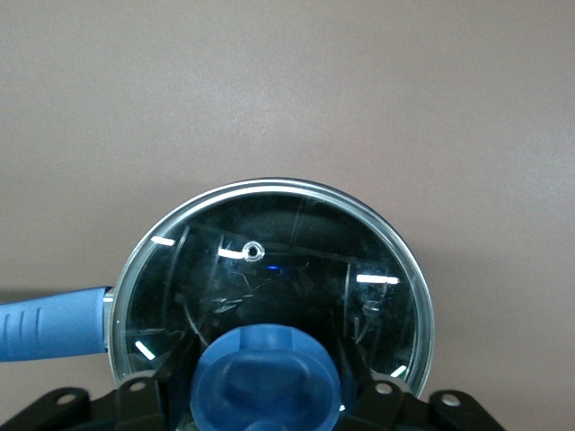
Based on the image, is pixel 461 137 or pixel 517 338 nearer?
pixel 461 137

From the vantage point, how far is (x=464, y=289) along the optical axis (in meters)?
0.27

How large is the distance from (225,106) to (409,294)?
17.9 cm

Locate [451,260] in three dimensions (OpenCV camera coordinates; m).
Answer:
(0.125, 0.032, 0.269)

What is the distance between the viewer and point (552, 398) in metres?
0.29

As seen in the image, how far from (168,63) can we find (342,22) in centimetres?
12.8

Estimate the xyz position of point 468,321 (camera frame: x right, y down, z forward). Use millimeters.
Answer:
(142, 82, 276)

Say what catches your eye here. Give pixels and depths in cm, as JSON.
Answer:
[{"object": "lid knob", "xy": [265, 378], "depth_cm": 13.4}]

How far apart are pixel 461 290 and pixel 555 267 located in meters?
0.08

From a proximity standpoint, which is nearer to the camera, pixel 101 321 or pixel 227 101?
pixel 101 321

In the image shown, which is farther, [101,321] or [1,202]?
[1,202]

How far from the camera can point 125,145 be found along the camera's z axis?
0.26 metres

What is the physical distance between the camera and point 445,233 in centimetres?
26.7

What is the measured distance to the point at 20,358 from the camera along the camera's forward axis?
0.19 meters

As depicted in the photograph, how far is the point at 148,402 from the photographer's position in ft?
0.33

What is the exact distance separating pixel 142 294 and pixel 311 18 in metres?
0.21

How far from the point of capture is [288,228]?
0.18 m

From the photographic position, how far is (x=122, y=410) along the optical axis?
0.10m
